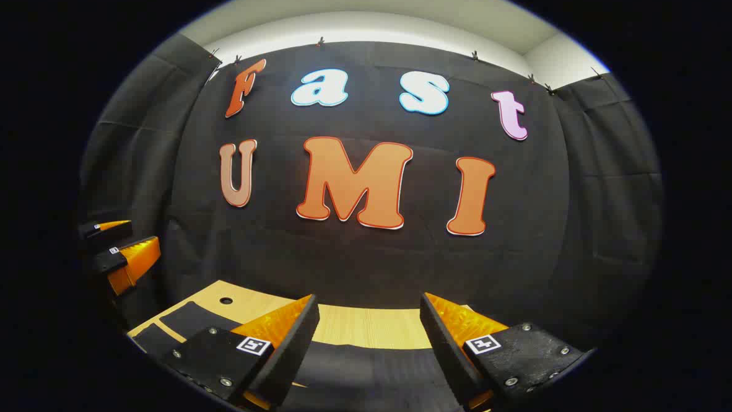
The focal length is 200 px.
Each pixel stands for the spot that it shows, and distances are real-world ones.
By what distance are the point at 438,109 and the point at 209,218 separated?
1073 millimetres

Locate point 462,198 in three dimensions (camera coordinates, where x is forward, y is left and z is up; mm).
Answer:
(643, -340, 31)

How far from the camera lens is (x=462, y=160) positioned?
0.630 meters

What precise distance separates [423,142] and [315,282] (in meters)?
0.706

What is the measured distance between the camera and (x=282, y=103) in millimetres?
649

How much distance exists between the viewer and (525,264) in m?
0.657

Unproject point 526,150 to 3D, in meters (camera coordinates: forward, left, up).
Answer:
(0.623, -0.696, 0.281)

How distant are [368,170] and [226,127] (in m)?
0.682

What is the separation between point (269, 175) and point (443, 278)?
0.794 meters

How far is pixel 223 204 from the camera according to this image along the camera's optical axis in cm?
69.3

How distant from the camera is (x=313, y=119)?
2.127 ft

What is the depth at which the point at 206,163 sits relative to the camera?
2.111ft

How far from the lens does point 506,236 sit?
2.142 feet

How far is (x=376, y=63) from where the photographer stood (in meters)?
0.621

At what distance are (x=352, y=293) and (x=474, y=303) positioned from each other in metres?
0.547

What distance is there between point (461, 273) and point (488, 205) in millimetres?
316

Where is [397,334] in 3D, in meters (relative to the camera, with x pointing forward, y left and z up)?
(0.530, -0.107, -0.490)

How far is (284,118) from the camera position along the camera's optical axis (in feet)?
2.139
